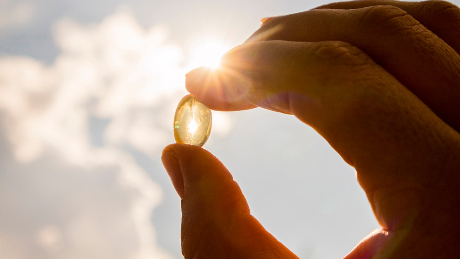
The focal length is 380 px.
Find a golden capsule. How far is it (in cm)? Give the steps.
Position in the image: (192, 122)
Endpoints: (190, 94), (193, 144)
Span in the image = √((193 − 190)² + (144 − 94)²) = 50 px
True span ≈ 1.4 cm
Depth = focal length × true span / span in the image = 380 × 1.4 / 50 = 10.6 cm
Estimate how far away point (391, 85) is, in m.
0.07
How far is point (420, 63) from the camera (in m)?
0.07
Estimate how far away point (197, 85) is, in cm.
9.8
